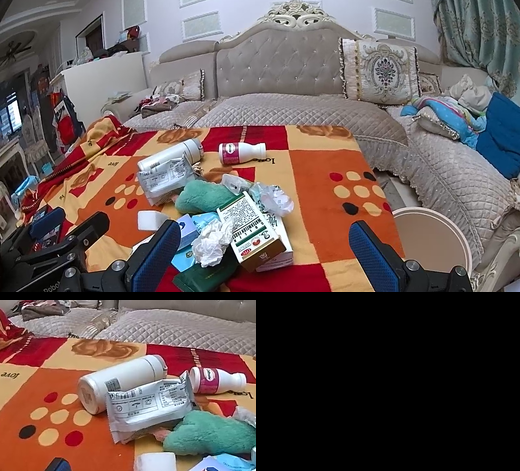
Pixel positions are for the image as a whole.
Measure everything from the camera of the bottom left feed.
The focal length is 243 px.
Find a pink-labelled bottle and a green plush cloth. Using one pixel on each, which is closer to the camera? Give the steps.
Pink-labelled bottle: at (216, 381), depth ~ 44.2 cm
Green plush cloth: at (206, 434), depth ~ 29.0 cm
Depths: 29.0 < 44.2
Closer to the camera: green plush cloth
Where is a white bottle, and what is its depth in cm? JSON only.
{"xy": [120, 381], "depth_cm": 38.4}
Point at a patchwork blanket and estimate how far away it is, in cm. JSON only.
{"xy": [18, 417], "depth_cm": 35.9}
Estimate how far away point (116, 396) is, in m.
0.302
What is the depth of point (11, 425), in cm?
33.8
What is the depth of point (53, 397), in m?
0.417
